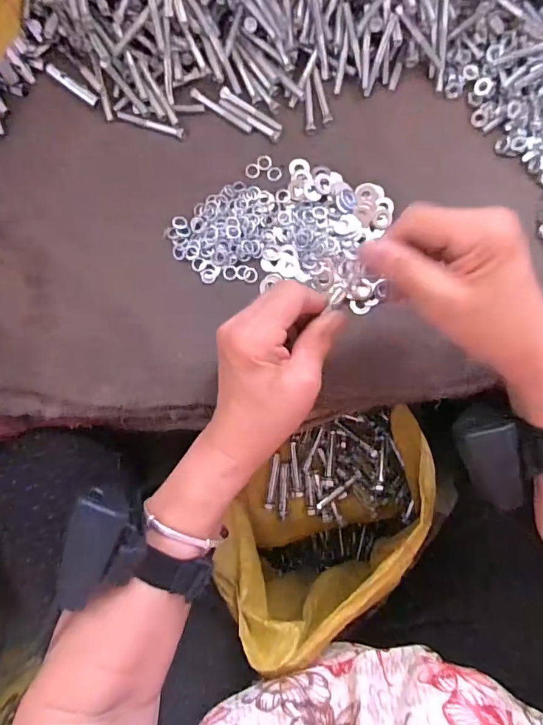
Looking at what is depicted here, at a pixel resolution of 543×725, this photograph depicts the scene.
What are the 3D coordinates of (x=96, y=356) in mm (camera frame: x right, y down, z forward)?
(-134, -5, 352)

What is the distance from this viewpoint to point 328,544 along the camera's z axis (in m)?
0.630

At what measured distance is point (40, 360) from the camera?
1.132 ft

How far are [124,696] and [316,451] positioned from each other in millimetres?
267

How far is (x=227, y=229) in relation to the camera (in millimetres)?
359

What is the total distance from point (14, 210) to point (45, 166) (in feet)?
0.144

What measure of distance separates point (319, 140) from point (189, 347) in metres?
0.205

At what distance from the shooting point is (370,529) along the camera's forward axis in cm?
63.1

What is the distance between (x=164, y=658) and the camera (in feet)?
1.013

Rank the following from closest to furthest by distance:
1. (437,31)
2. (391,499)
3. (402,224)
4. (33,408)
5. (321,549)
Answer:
1. (402,224)
2. (33,408)
3. (437,31)
4. (391,499)
5. (321,549)

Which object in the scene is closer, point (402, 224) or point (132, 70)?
point (402, 224)

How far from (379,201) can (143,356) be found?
228 mm

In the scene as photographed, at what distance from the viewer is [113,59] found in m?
0.368

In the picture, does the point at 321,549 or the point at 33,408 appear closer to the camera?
the point at 33,408

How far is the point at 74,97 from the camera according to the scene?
370 mm

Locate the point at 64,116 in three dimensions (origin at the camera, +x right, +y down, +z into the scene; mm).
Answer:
(-168, -199, 372)

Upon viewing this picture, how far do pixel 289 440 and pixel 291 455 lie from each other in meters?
0.016

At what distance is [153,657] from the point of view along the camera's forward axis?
0.300m

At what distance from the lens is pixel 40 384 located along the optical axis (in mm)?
343

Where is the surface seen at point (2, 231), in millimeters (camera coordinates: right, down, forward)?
(-209, -102, 357)

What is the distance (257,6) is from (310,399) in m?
0.310

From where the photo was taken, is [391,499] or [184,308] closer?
[184,308]

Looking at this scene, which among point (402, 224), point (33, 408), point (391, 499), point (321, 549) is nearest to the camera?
point (402, 224)
